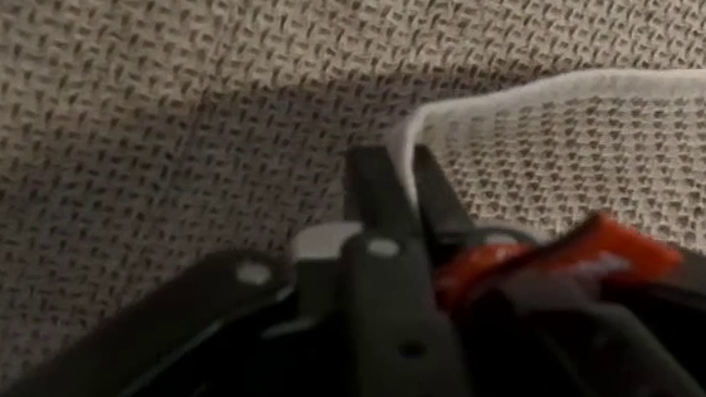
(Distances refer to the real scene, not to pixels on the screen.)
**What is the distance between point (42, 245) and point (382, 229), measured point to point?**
11.2 cm.

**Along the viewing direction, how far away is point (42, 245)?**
21.2 cm.

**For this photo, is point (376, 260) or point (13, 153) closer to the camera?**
Point (376, 260).

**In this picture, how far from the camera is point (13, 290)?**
21.3 cm.

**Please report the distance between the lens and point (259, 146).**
22.6 cm.

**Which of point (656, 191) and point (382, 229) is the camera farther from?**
Point (656, 191).

